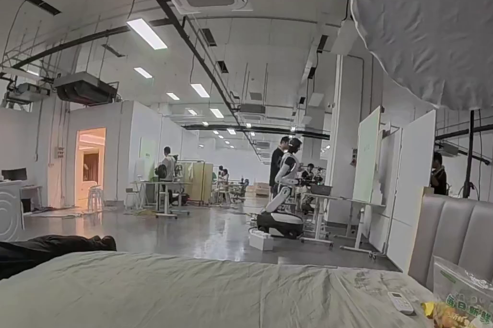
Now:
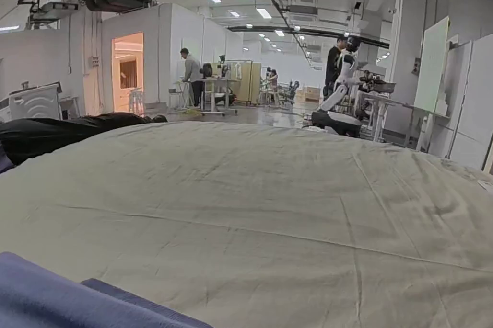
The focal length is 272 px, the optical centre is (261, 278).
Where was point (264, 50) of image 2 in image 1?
[218, 146]
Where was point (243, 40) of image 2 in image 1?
[198, 138]
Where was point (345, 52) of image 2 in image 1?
[287, 154]
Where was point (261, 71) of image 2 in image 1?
[213, 170]
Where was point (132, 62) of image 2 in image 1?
[94, 155]
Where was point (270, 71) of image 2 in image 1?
[222, 170]
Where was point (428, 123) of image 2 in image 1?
[366, 213]
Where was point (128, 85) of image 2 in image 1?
[89, 178]
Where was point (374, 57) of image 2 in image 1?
[318, 149]
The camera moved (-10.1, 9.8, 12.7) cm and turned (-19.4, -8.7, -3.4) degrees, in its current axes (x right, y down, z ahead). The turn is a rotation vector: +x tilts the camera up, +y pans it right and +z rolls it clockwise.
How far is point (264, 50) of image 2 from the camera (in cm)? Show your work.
Match in image 1: (218, 146)
Lens distortion: too large to triangulate
Depth ~ 506.2 cm
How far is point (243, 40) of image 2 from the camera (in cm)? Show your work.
Match in image 1: (198, 138)
Lens distortion: too large to triangulate
Depth ~ 493.7 cm
